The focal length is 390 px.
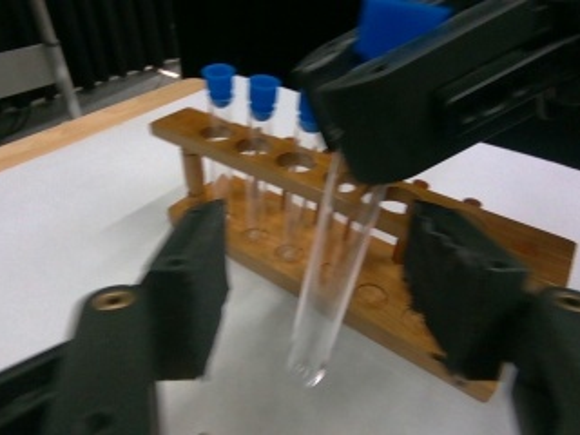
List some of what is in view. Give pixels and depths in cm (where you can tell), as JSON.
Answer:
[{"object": "wooden rack", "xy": [535, 251], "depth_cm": 16.5}, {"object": "test tube", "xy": [332, 272]}]

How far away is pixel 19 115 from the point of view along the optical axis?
1.886m

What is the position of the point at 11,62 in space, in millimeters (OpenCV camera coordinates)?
(-1038, -578, 1434)

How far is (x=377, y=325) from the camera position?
0.219 m

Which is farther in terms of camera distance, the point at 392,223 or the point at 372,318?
the point at 372,318

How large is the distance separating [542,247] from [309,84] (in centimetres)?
13.5

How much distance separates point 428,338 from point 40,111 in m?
2.248

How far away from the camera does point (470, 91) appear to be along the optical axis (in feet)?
0.240

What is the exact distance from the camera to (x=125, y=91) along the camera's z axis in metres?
2.146

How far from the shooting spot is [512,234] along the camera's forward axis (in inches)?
6.84

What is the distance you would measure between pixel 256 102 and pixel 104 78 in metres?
2.332

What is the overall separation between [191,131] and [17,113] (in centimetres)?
214.0

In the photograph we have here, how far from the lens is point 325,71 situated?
8.9cm

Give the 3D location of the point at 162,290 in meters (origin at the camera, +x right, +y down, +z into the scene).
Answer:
(-0.024, 0.014, 0.074)

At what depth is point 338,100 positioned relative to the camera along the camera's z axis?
75mm

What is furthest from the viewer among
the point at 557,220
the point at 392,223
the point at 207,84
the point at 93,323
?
the point at 557,220

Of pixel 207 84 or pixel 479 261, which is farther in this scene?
pixel 207 84

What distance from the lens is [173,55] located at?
2.487 metres
